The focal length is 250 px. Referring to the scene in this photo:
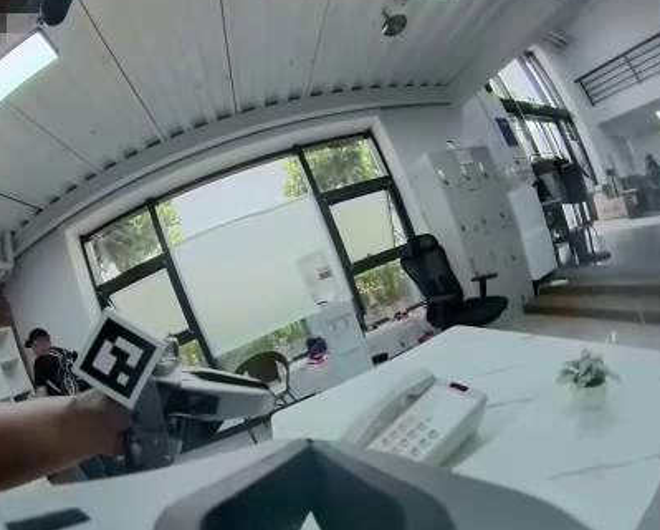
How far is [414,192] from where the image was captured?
266.7 centimetres

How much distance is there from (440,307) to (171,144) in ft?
9.069

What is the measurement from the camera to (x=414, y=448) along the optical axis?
28.3cm

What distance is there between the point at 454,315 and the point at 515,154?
3.027 m

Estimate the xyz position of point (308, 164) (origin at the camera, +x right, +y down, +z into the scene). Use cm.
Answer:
(-23.2, -112.6, 280.3)

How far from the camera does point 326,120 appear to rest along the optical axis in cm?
261.5

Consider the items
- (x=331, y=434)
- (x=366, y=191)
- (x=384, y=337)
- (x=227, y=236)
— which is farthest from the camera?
(x=366, y=191)

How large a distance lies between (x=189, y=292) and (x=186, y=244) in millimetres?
505

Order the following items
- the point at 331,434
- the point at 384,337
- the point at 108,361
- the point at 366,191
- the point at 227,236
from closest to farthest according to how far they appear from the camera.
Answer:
1. the point at 108,361
2. the point at 331,434
3. the point at 384,337
4. the point at 227,236
5. the point at 366,191

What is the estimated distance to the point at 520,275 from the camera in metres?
2.350

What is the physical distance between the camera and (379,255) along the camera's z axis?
2.867 meters

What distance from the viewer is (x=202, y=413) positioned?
188 millimetres

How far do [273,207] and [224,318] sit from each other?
1280 millimetres

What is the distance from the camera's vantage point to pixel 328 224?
271.4 cm

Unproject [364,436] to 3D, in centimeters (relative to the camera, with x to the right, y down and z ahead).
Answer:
(5.9, 27.1, 33.9)

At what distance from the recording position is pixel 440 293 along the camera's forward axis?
6.751 feet

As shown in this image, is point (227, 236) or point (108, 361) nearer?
point (108, 361)

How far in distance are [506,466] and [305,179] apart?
284.5 centimetres

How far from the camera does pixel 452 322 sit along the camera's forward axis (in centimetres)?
174.1

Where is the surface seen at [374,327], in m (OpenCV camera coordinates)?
(0.475, 0.643, 2.554)

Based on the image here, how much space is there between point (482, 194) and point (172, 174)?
3.033 metres

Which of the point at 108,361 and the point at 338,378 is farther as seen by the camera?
the point at 338,378

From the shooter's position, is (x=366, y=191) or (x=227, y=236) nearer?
(x=227, y=236)
